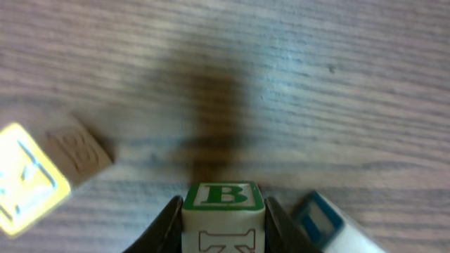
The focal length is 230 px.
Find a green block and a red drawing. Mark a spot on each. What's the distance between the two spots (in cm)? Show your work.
Green block: at (223, 196), depth ~ 9.1 cm
Red drawing: at (211, 241), depth ~ 7.9 cm
Offset across the image ~ 1.3 cm
Depth offset = 9.1 - 7.9 = 1.2 cm
Distance = sqrt(offset across the image**2 + depth offset**2) = sqrt(1.3**2 + 1.2**2) = 1.8 cm
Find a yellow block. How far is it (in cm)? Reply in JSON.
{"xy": [35, 186], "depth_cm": 7.6}
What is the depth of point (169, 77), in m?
0.10
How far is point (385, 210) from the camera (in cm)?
10.9
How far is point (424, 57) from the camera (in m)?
0.10
